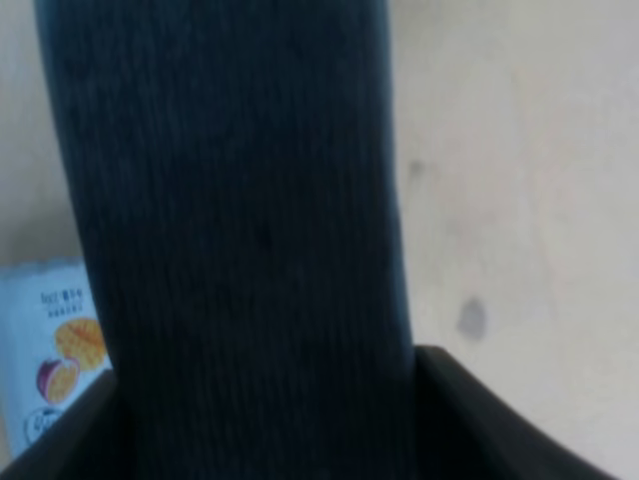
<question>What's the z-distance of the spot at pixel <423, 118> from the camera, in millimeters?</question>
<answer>327</answer>
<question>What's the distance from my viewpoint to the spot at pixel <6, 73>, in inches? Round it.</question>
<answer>11</answer>
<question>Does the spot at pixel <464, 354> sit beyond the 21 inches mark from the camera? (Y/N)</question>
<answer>N</answer>
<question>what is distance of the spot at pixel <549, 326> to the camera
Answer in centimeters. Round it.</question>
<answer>36</answer>
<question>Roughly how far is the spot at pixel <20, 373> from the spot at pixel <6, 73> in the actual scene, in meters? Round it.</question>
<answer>0.13</answer>
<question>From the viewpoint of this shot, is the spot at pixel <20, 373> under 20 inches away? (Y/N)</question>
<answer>Y</answer>
